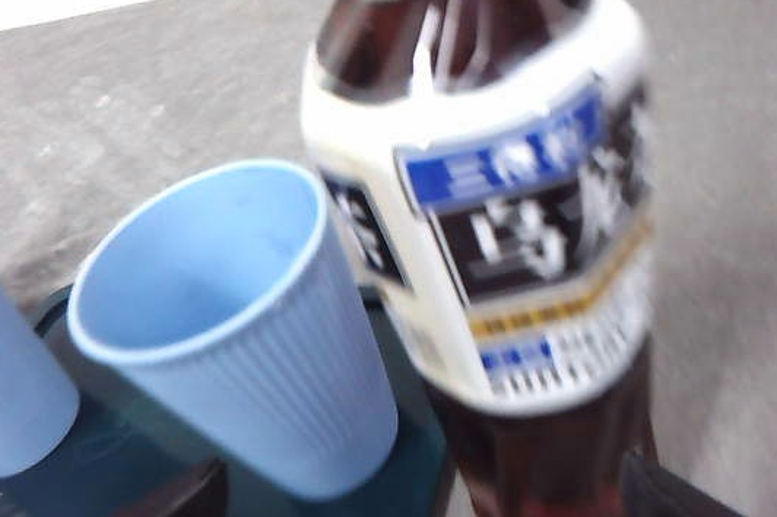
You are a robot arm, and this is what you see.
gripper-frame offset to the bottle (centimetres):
right 0.7, up 6.3, back 0.4
